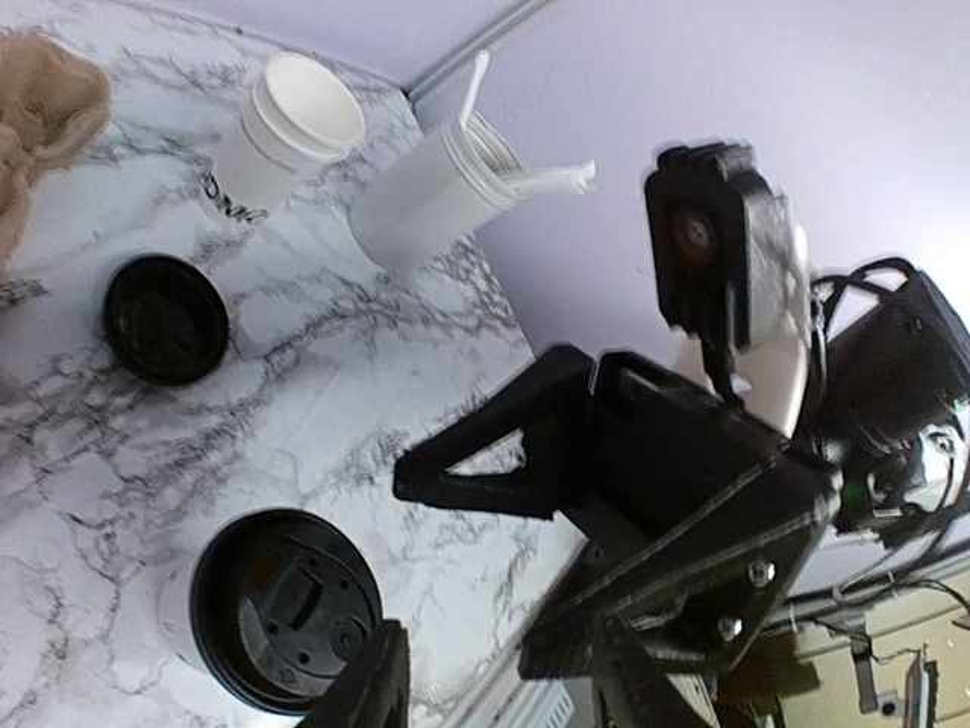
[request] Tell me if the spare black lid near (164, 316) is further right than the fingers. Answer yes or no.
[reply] no
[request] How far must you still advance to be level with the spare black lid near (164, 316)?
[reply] 21.4 cm
